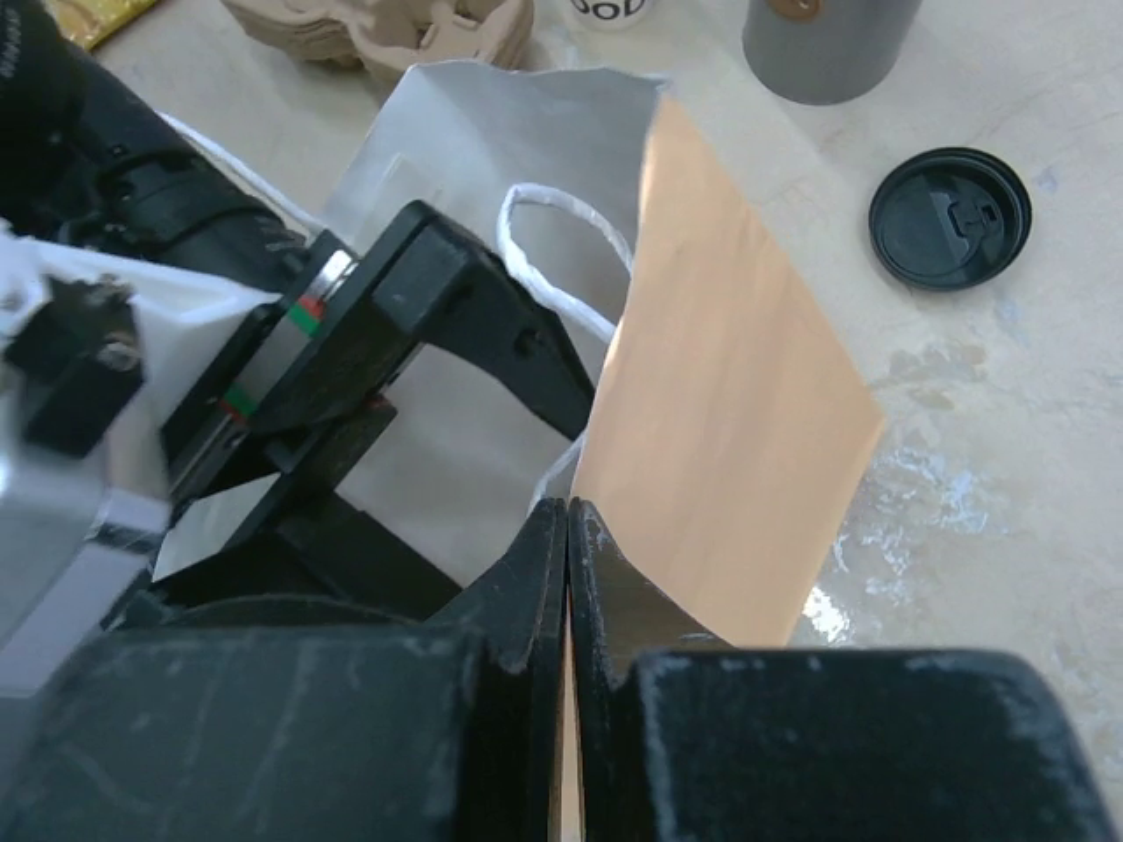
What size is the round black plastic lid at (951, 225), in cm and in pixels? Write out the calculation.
Real size ≈ 8.9 cm
Endpoints: (942, 149), (959, 288)
Apparent size = √((959 − 942)² + (288 − 149)²) = 140 px
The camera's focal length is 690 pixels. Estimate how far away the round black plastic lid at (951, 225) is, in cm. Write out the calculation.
Distance = focal length × real size / apparent size = 690 × 8.9 / 140 = 43.9 cm
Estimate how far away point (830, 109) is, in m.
0.463
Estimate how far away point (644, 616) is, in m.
0.084
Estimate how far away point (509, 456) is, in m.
0.448
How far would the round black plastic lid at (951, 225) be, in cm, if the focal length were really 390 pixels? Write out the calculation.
Distance = focal length × real size / apparent size = 390 × 8.9 / 140 = 24.8 cm
